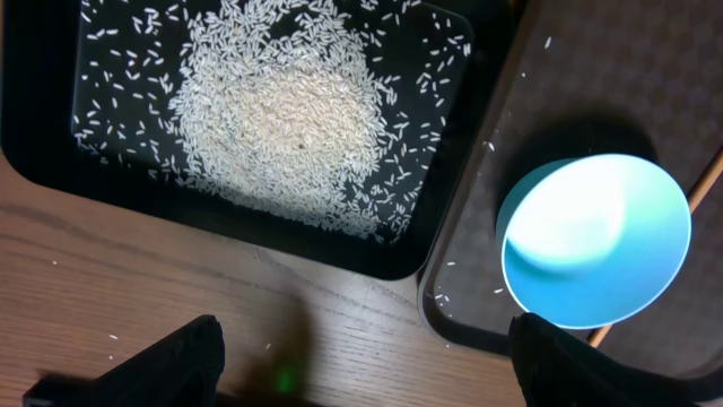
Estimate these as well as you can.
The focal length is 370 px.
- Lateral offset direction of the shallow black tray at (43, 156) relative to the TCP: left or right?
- left
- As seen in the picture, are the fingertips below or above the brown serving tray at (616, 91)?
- below
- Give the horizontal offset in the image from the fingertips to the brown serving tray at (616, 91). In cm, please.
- 17.4 cm to the right
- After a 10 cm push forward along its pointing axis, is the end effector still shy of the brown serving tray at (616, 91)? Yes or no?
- yes
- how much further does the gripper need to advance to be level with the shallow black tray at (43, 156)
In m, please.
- 0.158 m
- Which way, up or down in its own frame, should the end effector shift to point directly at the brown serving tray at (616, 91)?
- up
